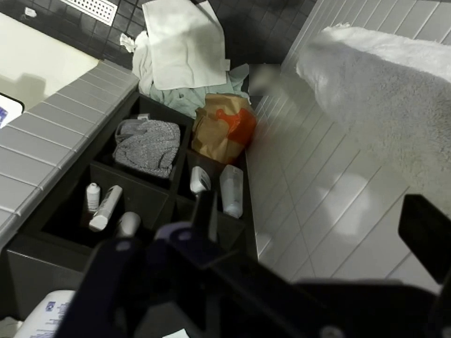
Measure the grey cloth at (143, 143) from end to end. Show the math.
Physical size ≈ 17.0 cm
Edges: (115, 135), (176, 153)
Apparent size = √((176 − 115)² + (153 − 135)²) = 64 px
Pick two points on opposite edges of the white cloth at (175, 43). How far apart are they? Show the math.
Physical size ≈ 26.6 cm
Edges: (149, 47), (223, 37)
Apparent size = √((223 − 149)² + (47 − 37)²) = 75 px
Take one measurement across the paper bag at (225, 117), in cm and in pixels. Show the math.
Physical size ≈ 21.5 cm
Edges: (211, 157), (234, 94)
Apparent size = √((234 − 211)² + (157 − 94)²) = 67 px
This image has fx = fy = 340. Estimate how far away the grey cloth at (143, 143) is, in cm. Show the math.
Distance from the camera = focal length × physical size ÷ apparent size = 340 × 17.0 ÷ 64 = 90.3 cm
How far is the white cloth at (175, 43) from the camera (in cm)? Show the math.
Distance from the camera = focal length × physical size ÷ apparent size = 340 × 26.6 ÷ 75 = 120.6 cm
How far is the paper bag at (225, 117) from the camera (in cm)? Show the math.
Distance from the camera = focal length × physical size ÷ apparent size = 340 × 21.5 ÷ 67 = 109.1 cm
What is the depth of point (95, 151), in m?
0.811
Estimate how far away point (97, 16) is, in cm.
120.7
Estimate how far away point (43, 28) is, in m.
1.224
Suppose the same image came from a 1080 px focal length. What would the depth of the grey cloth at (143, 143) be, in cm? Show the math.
Distance from the camera = focal length × physical size ÷ apparent size = 1080 × 17.0 ÷ 64 = 286.9 cm
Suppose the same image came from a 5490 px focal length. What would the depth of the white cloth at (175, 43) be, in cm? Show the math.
Distance from the camera = focal length × physical size ÷ apparent size = 5490 × 26.6 ÷ 75 = 1947.1 cm
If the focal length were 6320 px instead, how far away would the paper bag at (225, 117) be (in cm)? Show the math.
Distance from the camera = focal length × physical size ÷ apparent size = 6320 × 21.5 ÷ 67 = 2028.1 cm
